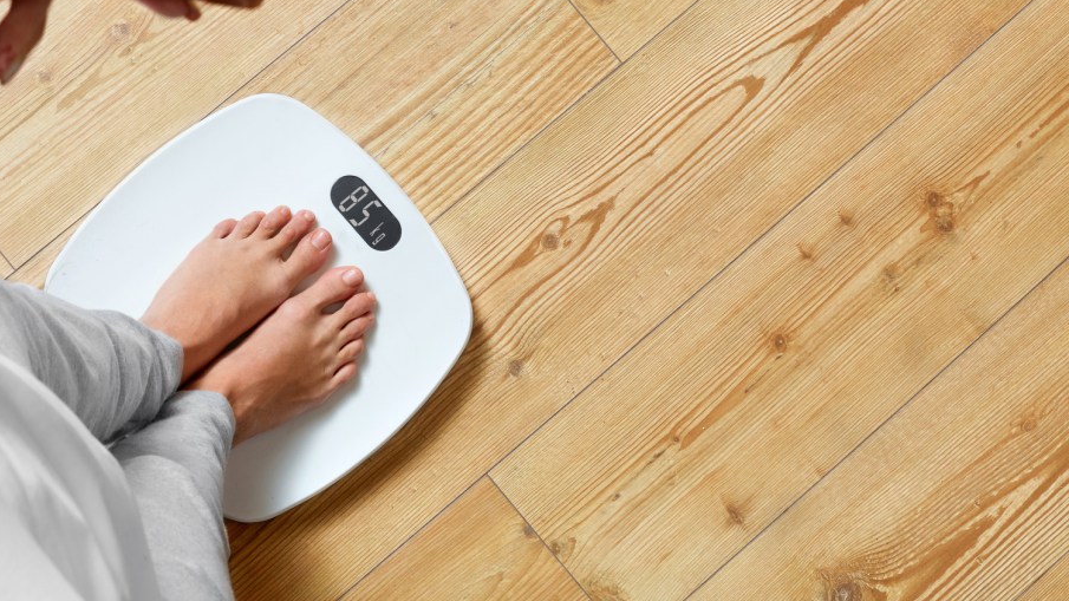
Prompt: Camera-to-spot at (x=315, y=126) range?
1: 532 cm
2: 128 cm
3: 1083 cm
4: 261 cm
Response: 2

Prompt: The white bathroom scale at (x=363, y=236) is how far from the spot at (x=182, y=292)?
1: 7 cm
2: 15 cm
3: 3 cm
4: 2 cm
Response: 2

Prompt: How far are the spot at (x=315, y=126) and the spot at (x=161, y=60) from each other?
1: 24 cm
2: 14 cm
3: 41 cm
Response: 2

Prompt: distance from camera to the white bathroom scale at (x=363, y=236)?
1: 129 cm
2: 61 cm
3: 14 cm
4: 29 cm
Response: 1

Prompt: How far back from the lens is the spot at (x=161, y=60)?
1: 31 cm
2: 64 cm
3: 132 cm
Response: 3

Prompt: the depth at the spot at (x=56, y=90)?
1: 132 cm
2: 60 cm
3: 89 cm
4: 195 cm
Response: 1

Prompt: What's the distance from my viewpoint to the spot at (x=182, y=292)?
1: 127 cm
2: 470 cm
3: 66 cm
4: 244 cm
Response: 1

